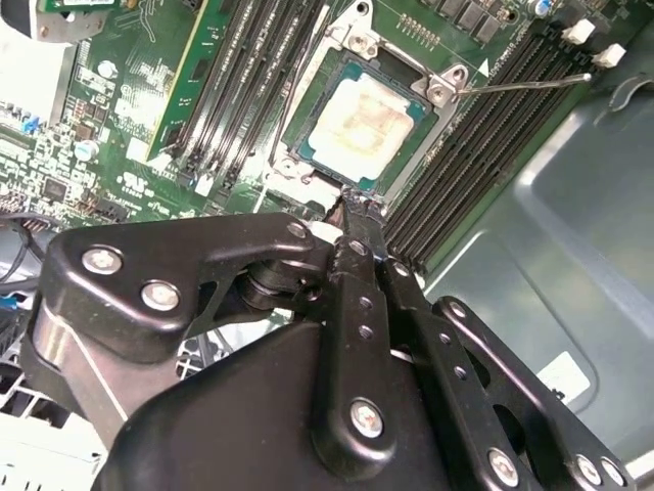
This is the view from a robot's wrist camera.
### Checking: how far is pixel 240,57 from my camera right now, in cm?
about 19.0 centimeters

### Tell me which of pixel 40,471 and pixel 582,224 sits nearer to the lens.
pixel 582,224

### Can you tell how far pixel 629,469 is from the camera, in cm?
about 11.5 centimeters

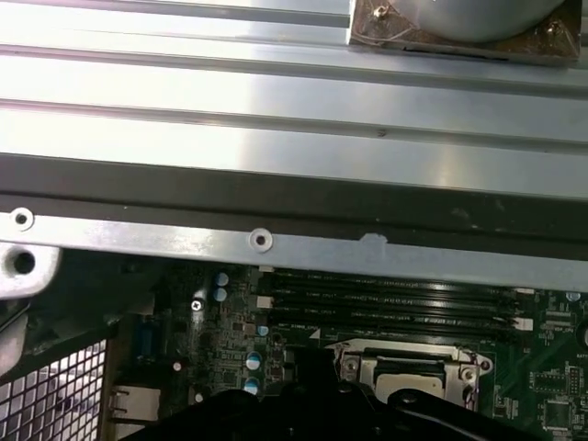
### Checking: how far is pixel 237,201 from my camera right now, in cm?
about 7.4 centimeters

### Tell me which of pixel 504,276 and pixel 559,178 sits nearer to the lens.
pixel 504,276

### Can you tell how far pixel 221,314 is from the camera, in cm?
about 22.0 centimeters

